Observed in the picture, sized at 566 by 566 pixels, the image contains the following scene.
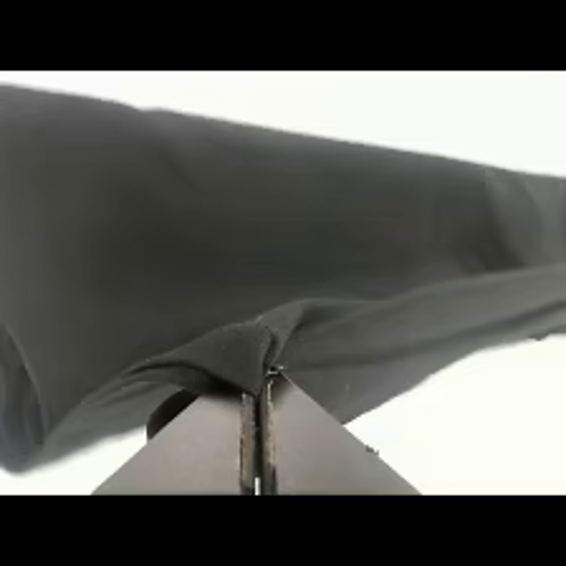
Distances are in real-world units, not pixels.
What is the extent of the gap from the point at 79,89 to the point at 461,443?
1.340 ft

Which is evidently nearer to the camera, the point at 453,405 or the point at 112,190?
the point at 112,190

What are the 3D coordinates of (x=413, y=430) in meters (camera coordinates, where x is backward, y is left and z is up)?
(-0.462, -0.114, -0.105)

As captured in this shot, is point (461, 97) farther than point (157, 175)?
Yes

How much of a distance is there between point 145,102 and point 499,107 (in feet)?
1.17

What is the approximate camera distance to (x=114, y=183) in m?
0.28

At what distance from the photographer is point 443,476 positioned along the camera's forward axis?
0.49 m

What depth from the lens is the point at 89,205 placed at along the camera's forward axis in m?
0.28

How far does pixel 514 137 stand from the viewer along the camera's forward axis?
54.5cm

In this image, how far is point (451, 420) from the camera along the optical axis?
0.50 m

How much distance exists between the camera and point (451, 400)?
49.8 cm

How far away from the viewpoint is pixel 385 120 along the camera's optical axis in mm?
415

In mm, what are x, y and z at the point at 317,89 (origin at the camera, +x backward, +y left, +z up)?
(-368, -32, 123)

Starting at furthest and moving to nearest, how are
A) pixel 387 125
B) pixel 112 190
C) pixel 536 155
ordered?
1. pixel 536 155
2. pixel 387 125
3. pixel 112 190

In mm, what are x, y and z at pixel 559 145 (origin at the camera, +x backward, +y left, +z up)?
(-613, -299, 149)

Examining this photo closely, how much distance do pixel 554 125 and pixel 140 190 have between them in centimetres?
48.1

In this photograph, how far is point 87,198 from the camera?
275mm

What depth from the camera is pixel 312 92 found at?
365 mm

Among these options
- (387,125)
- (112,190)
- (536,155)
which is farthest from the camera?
(536,155)

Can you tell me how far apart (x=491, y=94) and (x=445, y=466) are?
313 mm

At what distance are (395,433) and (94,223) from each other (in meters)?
0.28

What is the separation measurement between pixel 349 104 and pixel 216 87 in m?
0.11

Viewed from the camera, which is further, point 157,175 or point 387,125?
point 387,125
